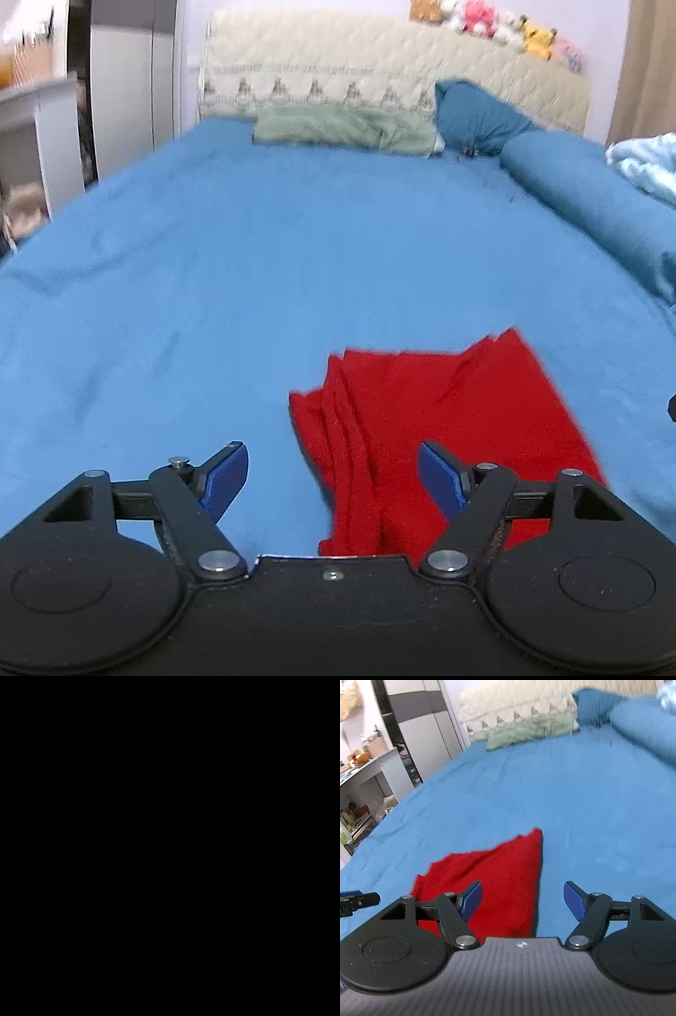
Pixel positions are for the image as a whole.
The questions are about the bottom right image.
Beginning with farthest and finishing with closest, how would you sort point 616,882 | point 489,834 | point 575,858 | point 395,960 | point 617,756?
point 617,756
point 489,834
point 575,858
point 616,882
point 395,960

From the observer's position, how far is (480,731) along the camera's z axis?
4.753ft

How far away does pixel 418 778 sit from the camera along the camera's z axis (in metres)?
1.31

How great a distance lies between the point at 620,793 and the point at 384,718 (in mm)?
1493

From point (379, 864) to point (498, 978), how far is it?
59.7 cm

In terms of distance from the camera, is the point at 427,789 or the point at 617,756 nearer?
the point at 617,756

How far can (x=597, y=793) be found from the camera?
0.46 m

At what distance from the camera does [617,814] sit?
366mm

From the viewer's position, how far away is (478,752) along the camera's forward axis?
1351mm

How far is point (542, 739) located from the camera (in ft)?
3.65

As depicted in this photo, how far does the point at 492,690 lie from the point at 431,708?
58.4cm

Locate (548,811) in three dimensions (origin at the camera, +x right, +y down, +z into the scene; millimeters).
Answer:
(97, -89, 453)

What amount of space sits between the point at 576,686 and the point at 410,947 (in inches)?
67.00

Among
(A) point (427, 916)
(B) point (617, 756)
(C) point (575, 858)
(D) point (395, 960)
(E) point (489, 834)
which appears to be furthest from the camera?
(B) point (617, 756)

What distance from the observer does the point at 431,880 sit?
36.4 cm

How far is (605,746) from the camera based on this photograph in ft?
2.45

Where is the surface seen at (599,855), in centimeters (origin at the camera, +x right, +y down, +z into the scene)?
(15.5, 1.3, 29.9)

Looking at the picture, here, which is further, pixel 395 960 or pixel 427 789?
pixel 427 789

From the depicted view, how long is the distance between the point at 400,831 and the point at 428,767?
1.02 meters

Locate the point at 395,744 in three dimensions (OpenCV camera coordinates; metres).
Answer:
(-0.824, -0.729, 1.057)

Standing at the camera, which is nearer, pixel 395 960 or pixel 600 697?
pixel 395 960

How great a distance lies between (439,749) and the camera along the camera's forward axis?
1502mm

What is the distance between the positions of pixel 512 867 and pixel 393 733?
4.533 feet
